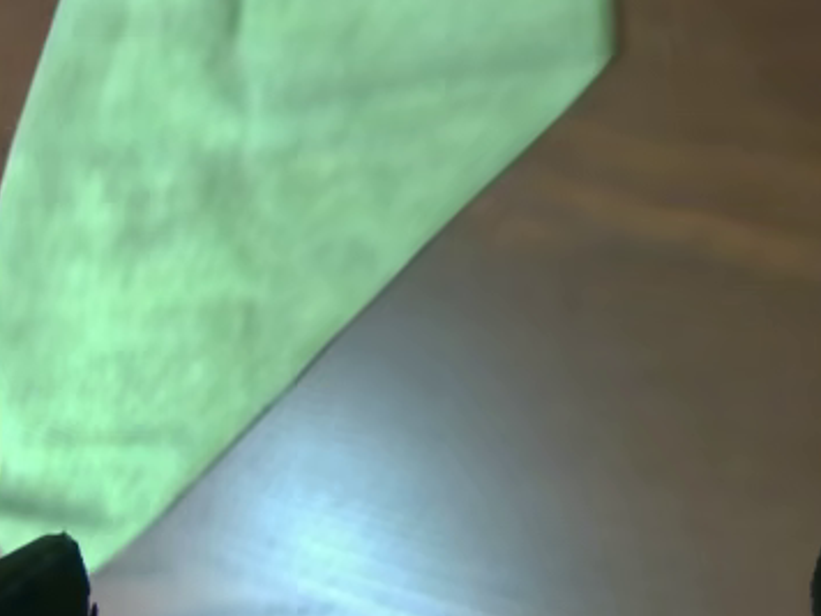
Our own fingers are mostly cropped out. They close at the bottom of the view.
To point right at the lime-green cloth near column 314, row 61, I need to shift 5 centimetres left and 4 centimetres up.
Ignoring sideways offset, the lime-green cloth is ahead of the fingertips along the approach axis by 26 centimetres.
